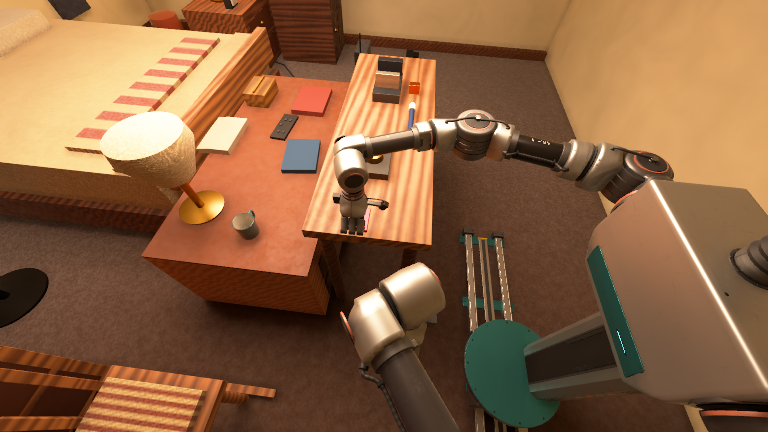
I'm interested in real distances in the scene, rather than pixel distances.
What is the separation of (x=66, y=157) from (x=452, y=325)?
226.0cm

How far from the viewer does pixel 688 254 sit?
0.458m

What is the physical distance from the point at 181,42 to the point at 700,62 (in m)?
3.343

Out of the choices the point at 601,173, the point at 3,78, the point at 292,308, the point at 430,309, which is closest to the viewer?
the point at 430,309

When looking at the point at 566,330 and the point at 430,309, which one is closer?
the point at 430,309

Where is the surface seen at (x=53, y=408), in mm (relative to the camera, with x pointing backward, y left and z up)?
(-1034, 1186, -691)

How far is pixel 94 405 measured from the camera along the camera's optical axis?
0.998m

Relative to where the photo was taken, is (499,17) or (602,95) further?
(499,17)

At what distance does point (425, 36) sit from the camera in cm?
339.9

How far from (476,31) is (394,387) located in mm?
3902

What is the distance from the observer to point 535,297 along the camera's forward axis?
5.757 ft

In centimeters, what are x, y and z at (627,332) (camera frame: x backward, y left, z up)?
(-55.6, -47.0, -22.5)

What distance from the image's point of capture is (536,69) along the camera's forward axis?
330.0 centimetres

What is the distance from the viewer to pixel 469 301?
1687mm

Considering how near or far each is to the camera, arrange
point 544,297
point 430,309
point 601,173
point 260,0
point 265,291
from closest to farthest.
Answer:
point 430,309
point 601,173
point 265,291
point 544,297
point 260,0

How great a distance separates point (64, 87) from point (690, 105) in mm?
3774

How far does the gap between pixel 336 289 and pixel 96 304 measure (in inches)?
54.72

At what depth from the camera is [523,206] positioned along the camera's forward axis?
2154mm

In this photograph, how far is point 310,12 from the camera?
9.254 feet

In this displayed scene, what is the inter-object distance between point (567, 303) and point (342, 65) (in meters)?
3.089

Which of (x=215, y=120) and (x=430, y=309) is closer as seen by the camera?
(x=430, y=309)

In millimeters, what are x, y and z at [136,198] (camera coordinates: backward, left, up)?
(-1614, 1386, 98)

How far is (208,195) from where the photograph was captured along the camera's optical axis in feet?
4.577
